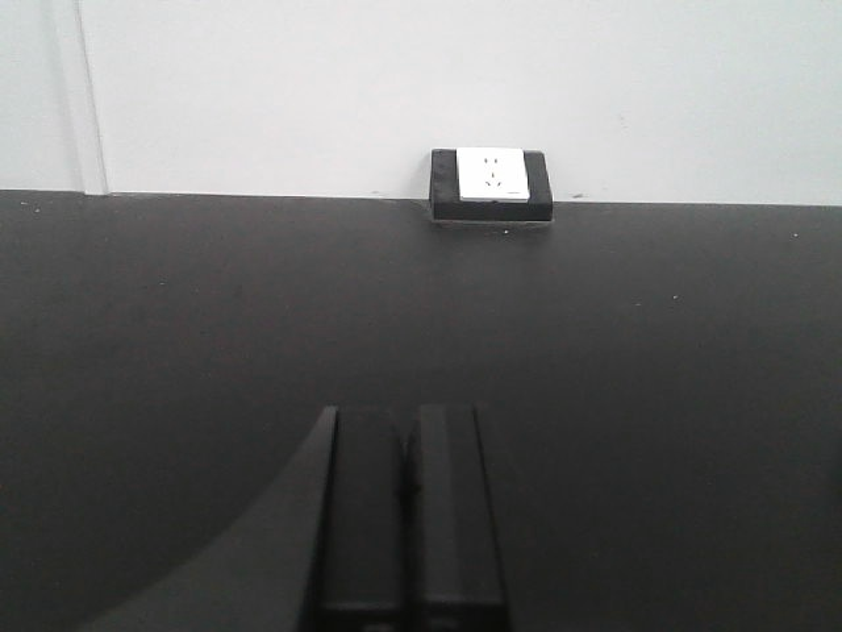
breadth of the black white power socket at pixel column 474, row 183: 146 millimeters.
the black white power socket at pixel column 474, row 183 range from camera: 793 millimeters.
